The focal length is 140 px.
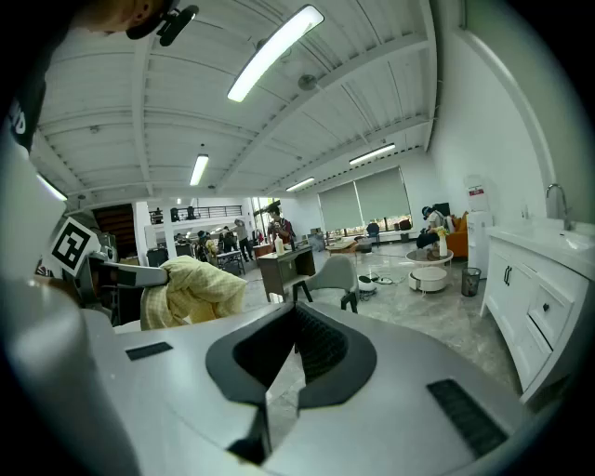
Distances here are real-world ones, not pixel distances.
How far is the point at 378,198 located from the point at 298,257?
3.37m

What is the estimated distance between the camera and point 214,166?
2.80 m

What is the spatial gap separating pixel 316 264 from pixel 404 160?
161.55 inches

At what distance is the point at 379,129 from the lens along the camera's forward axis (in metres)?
2.35

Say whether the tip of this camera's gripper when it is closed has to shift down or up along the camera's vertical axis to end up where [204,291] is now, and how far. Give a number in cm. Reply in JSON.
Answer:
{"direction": "down", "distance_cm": 3.4}

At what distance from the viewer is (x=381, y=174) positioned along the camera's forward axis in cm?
383.0

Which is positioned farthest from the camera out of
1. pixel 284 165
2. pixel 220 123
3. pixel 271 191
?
pixel 271 191

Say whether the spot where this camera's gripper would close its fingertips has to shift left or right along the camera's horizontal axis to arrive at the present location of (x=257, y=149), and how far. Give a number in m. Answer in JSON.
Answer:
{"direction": "left", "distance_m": 0.729}

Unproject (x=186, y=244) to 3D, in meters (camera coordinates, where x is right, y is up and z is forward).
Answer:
(-3.263, -0.239, 3.473)

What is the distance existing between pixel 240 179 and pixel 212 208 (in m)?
1.90

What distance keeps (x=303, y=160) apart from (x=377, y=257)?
3.18 meters

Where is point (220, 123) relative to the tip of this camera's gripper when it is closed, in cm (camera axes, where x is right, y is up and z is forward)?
(-119.1, 181.2, 155.4)

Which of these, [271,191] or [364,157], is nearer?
[364,157]

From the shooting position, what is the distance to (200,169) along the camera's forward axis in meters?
2.20

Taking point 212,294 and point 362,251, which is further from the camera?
point 362,251

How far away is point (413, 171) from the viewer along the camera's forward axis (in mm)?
3262

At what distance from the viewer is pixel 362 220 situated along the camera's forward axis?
447.5cm

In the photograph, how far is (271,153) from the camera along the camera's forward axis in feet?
9.56

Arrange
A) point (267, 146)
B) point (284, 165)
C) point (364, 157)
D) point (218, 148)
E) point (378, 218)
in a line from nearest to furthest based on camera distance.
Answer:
point (218, 148) → point (267, 146) → point (364, 157) → point (284, 165) → point (378, 218)

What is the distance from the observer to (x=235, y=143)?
2.23 m

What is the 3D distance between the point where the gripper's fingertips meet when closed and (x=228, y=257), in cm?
466.3

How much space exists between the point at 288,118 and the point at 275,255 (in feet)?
6.55

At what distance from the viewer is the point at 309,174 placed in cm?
439.4

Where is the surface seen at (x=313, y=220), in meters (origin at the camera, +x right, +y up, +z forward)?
(0.596, 0.618, 5.378)

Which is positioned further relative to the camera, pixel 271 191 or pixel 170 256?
pixel 271 191

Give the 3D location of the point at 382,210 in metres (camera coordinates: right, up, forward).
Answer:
(2.686, 0.837, 4.064)

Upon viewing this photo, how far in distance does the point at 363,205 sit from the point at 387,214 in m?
0.80
